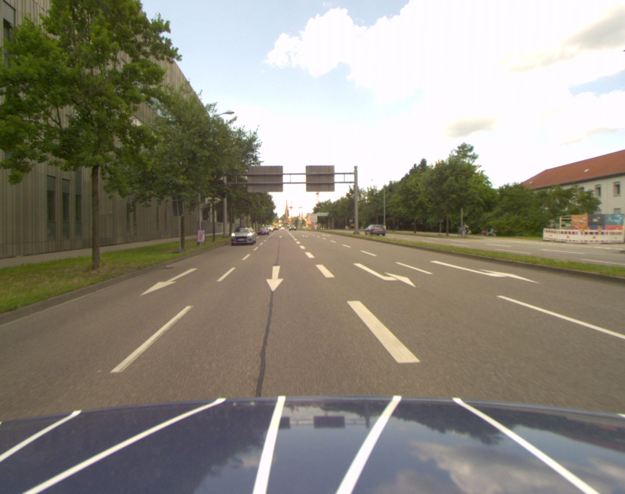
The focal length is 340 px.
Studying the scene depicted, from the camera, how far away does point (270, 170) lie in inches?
1488

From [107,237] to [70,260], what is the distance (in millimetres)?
10649

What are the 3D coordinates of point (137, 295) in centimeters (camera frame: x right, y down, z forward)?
(-444, 122, 832)

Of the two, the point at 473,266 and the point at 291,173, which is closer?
the point at 473,266

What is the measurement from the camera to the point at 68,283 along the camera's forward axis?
9177mm

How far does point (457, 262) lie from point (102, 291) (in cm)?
1187

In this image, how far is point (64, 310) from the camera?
6807 millimetres

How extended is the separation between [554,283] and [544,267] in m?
1.63

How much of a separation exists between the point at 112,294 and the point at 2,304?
85.8 inches

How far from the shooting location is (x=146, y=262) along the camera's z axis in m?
14.0

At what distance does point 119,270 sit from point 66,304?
4.77 m

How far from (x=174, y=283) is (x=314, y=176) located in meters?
29.9

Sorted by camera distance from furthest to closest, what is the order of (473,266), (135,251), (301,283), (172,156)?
(135,251) > (172,156) > (473,266) > (301,283)

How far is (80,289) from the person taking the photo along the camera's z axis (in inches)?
327

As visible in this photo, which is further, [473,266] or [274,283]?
[473,266]

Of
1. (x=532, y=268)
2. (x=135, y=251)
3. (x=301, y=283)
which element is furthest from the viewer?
(x=135, y=251)

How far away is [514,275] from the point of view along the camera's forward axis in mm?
10274

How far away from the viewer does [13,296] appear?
7574 millimetres

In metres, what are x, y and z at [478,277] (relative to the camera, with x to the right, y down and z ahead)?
(4.51, 0.81, 9.97)

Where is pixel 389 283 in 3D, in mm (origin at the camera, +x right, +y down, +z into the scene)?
(1962, 927, 9262)

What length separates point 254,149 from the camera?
39.1 meters

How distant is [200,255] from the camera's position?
19.2 metres

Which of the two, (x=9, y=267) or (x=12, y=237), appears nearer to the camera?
(x=9, y=267)
